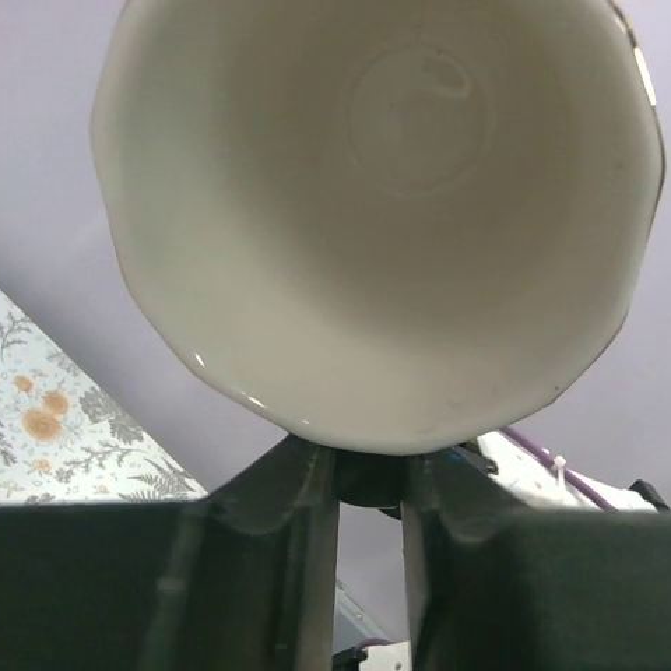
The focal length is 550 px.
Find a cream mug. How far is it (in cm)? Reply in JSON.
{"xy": [382, 206], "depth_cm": 12.9}
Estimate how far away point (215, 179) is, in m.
0.110
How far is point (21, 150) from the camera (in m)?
0.654
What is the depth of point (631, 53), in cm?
7.8
